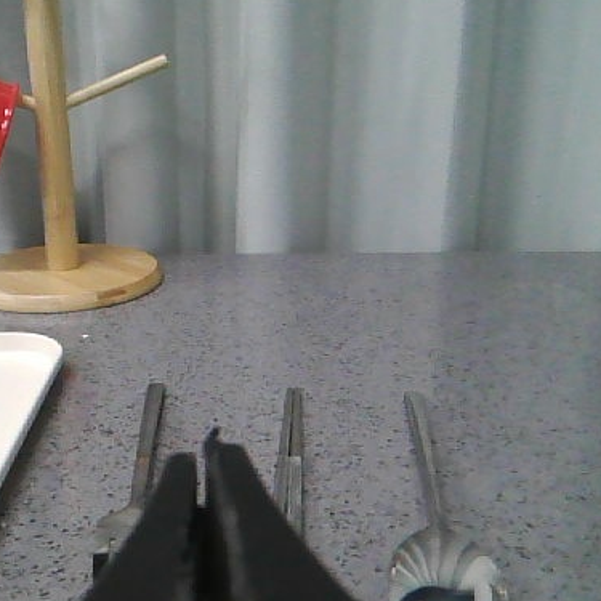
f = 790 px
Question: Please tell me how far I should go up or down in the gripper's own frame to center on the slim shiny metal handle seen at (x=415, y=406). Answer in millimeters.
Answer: You'd move 120 millimeters down.

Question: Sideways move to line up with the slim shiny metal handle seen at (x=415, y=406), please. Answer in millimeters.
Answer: 106 millimeters to the right, approximately.

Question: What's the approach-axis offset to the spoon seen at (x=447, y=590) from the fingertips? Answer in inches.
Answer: 4.3 inches ahead.

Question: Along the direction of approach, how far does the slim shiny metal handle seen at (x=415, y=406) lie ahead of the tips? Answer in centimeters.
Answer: I'd say 25.2 centimeters.

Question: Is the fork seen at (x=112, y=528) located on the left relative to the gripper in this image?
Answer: yes

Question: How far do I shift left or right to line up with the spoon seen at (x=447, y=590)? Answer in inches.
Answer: Best guess: 3.1 inches to the right.

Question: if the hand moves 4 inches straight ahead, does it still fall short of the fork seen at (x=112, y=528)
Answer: yes

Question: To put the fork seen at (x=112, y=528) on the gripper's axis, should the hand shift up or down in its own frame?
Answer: It's down in the gripper's frame.

